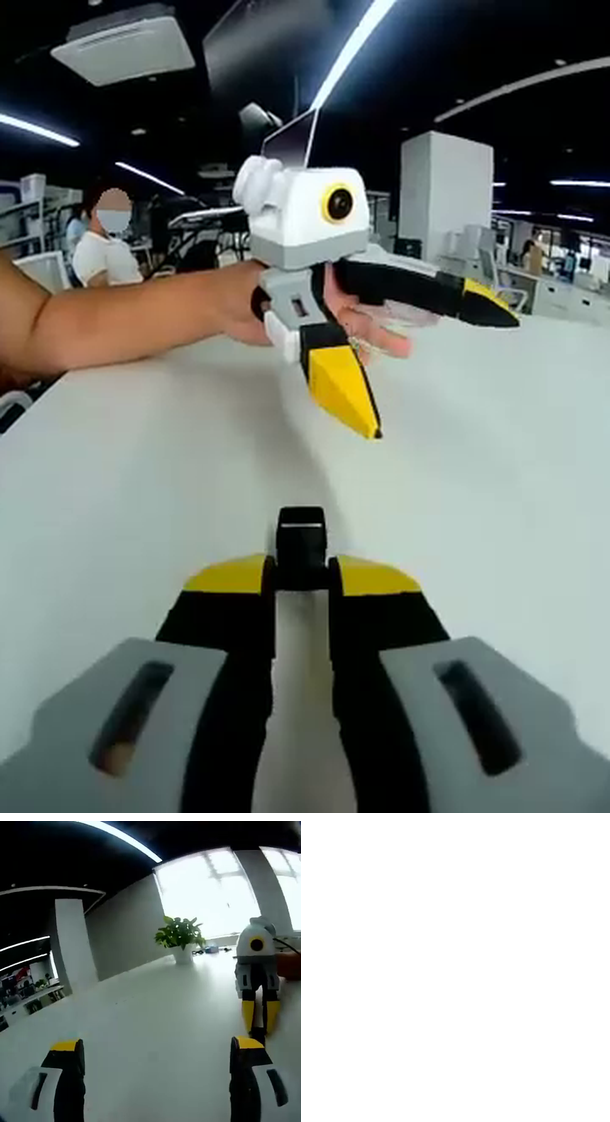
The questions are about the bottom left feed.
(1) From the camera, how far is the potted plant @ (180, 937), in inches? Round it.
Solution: approximately 34 in
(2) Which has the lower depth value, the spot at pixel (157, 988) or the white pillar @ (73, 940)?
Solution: the spot at pixel (157, 988)
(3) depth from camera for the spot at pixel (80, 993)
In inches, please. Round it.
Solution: approximately 31 in
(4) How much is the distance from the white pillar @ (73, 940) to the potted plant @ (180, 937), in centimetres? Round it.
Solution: approximately 226 cm
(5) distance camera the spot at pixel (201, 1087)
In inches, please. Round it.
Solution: approximately 4 in
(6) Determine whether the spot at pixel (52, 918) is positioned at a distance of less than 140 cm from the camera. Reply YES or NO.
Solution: NO
